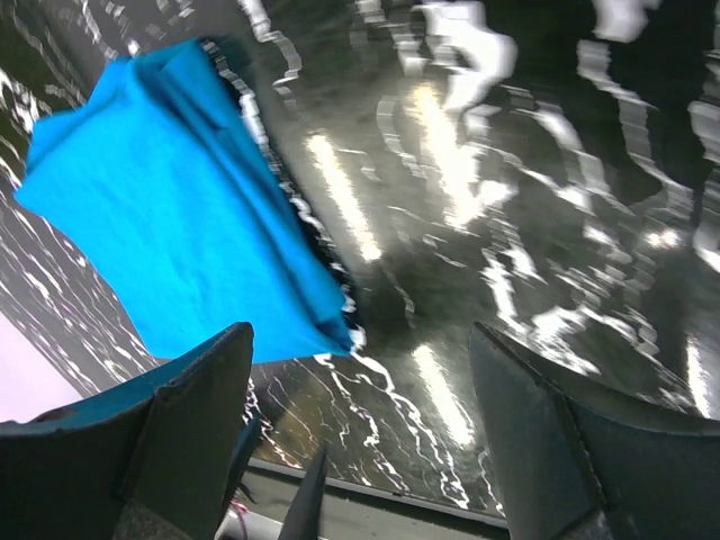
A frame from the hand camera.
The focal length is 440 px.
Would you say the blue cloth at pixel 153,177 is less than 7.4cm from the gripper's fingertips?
no
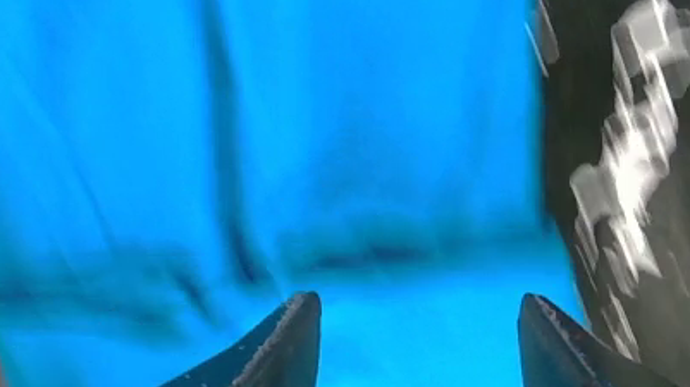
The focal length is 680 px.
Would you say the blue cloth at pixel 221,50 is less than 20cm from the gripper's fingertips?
yes
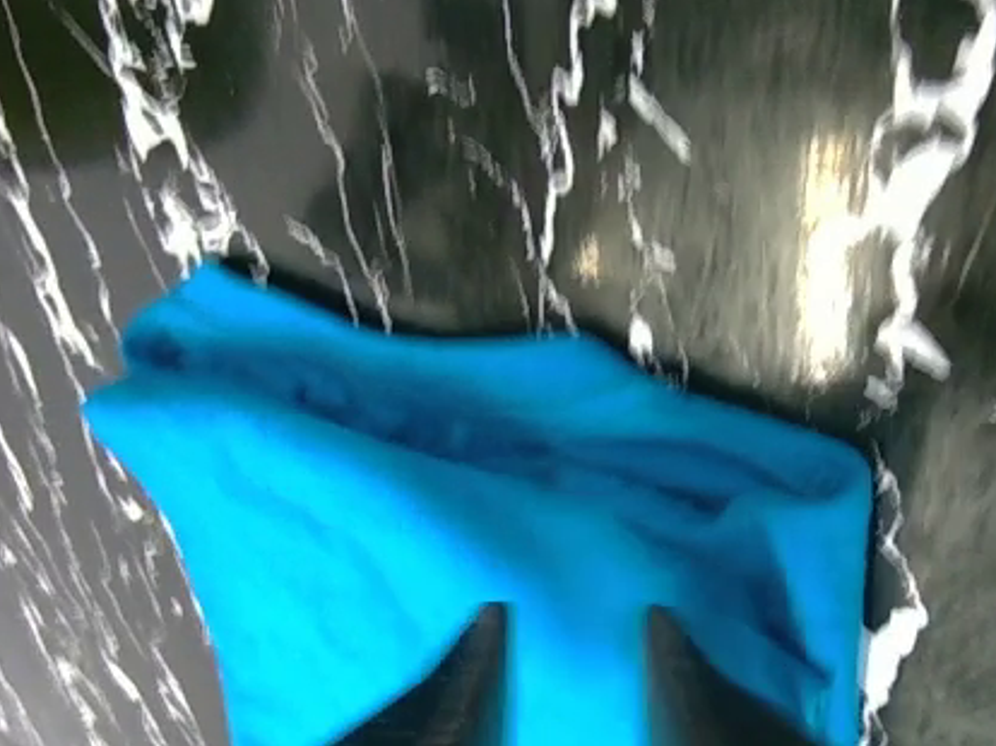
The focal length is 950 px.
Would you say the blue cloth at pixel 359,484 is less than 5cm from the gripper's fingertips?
no
